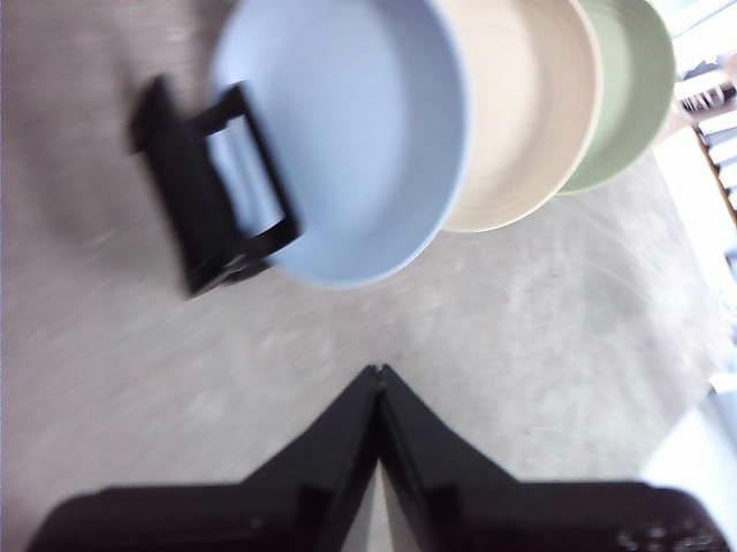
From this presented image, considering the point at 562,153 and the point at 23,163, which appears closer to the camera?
the point at 23,163

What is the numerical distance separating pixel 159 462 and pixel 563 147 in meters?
0.339

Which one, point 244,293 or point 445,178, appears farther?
point 244,293

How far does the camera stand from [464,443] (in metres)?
0.090

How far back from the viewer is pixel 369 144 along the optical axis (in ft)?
1.112

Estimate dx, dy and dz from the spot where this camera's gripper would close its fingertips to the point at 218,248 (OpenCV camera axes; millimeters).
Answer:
(-96, -46, 190)

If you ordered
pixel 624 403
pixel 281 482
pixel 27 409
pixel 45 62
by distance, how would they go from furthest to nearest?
pixel 624 403 > pixel 45 62 > pixel 27 409 > pixel 281 482

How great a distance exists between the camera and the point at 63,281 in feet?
1.053

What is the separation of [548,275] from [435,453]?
1.768 feet

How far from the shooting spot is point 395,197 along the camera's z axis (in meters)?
0.325

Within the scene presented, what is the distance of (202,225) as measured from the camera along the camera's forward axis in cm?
31.7

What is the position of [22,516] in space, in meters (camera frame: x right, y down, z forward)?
(-0.190, 0.129, 0.280)

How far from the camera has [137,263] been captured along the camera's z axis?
0.348 m

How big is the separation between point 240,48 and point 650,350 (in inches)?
23.42

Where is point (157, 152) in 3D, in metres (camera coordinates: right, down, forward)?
(-0.139, -0.079, 0.332)

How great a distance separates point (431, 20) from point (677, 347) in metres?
0.612

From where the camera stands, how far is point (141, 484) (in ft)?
1.037

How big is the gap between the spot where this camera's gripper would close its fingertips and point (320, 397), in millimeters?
285

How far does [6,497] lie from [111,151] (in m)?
0.219

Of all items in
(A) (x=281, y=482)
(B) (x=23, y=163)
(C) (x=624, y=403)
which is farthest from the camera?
(C) (x=624, y=403)

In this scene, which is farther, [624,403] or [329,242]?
[624,403]

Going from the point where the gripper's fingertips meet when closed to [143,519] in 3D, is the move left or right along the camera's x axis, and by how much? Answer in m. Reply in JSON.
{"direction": "left", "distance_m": 0.025}

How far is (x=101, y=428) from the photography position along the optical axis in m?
0.312

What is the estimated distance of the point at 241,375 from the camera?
0.367 metres

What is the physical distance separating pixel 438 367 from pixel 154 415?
0.782 ft

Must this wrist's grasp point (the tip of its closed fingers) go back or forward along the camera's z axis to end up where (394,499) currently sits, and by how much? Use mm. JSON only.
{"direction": "back", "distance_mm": 22}

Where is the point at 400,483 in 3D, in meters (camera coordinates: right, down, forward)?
(0.004, 0.036, 0.091)
